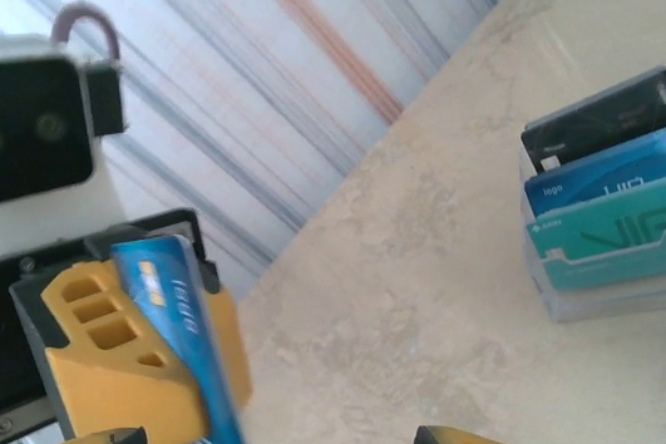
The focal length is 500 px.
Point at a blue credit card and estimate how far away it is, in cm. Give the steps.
Position in the image: (649, 158)
Edges: (598, 152), (611, 193)
Apparent span = sqrt((611 - 598)^2 + (193 - 152)^2) = 43 px
Physical span ≈ 2.8 cm
Distance = focal length * physical span / apparent span = 500 * 2.8 / 43 = 32.6 cm
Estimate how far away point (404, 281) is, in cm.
48.9
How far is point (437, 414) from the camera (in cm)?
37.1
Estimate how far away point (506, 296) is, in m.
0.386
